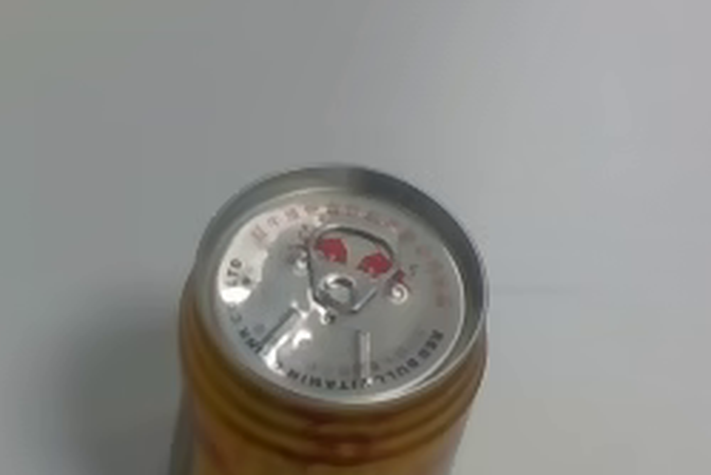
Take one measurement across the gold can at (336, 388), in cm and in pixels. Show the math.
Real size ≈ 6.1 cm
Edges: (180, 381), (476, 396)
Size in the image = √((476 − 180)² + (396 − 381)²) = 296 px
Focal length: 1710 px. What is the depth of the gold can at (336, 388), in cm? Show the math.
Depth = focal length × real size ÷ size in the image = 1710 × 6.1 ÷ 296 = 35.2 cm
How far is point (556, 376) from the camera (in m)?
0.443
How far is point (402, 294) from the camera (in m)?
0.350
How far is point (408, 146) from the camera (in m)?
0.488
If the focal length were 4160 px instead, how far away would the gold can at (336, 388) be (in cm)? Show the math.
Depth = focal length × real size ÷ size in the image = 4160 × 6.1 ÷ 296 = 85.7 cm
